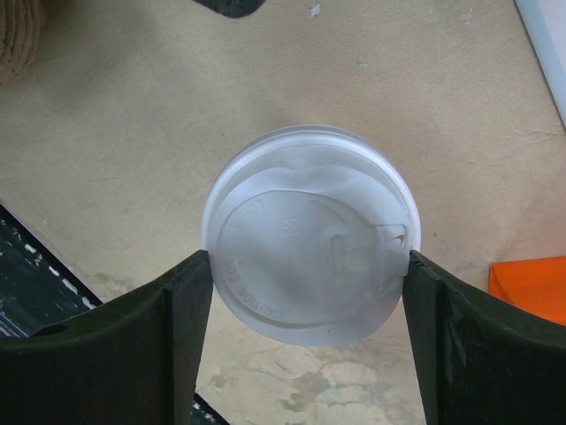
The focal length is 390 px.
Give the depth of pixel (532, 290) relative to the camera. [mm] 225mm
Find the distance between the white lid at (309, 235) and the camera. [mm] 135mm
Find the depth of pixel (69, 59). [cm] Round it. 22cm
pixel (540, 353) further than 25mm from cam yes
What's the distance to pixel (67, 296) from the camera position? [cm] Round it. 28cm
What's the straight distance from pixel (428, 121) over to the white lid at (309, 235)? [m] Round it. 0.13m
